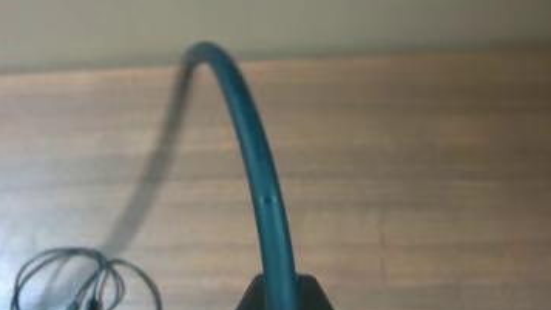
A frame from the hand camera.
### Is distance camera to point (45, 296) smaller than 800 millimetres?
Yes

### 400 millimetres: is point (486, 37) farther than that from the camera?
Yes

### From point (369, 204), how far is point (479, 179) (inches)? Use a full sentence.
The straight-line distance between point (369, 204) and point (479, 179) is 5.9 inches.

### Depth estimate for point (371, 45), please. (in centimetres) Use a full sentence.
Point (371, 45) is at a depth of 81.0 centimetres.

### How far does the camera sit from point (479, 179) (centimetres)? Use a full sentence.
Measured from the camera, point (479, 179) is 65.4 centimetres away.

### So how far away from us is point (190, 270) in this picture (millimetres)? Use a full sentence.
Point (190, 270) appears at a camera distance of 616 millimetres.

